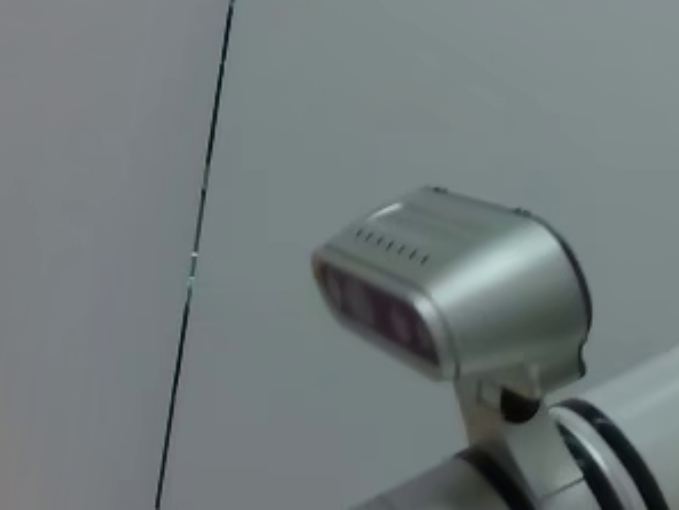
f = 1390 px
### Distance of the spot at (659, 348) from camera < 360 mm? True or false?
false

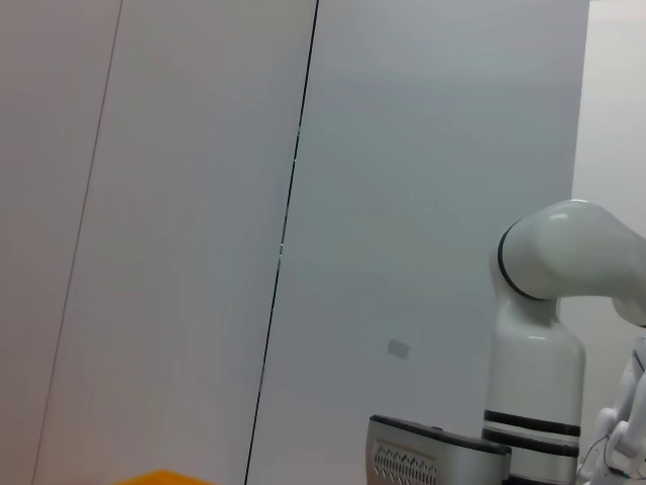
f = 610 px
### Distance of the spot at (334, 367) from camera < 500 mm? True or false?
false

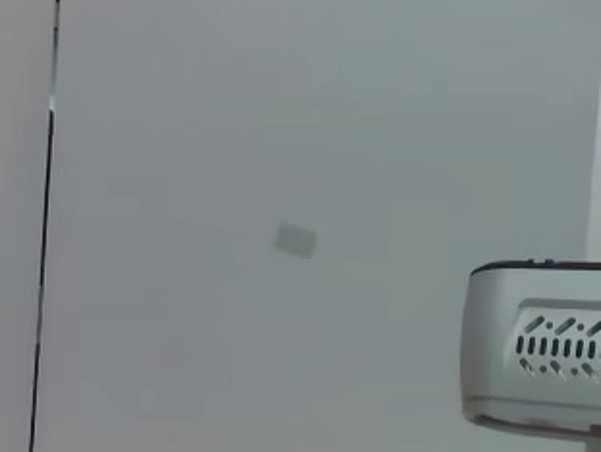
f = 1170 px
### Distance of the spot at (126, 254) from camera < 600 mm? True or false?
false

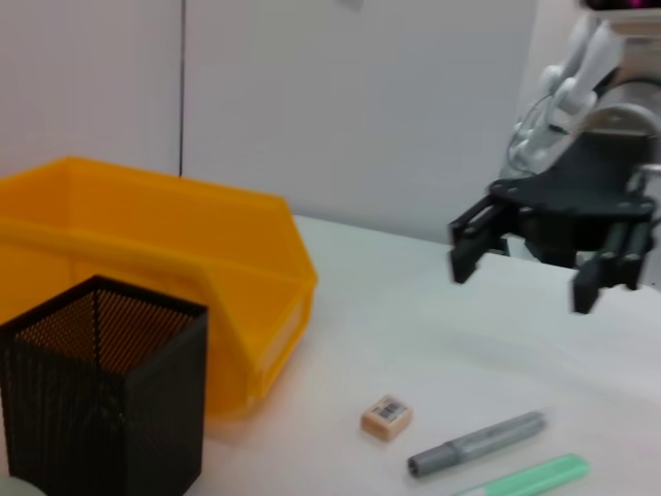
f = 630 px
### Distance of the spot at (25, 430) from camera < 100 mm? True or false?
false

